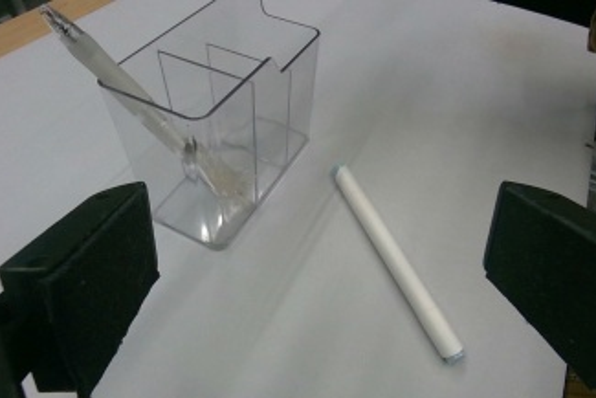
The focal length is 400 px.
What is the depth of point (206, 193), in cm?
21.1
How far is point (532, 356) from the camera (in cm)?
21.5
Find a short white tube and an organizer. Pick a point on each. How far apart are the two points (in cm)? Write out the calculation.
Short white tube: pixel (430, 316), depth: about 21.7 cm
Organizer: pixel (189, 76), depth: about 21.2 cm
Difference across the image: about 18.3 cm
Depth difference = 21.7 - 21.2 = 0.5 cm
Total distance = sqrt(difference across the image^2 + depth difference^2) = sqrt(18.3^2 + 0.5^2) = 18.3 cm
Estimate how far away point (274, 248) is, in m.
0.252
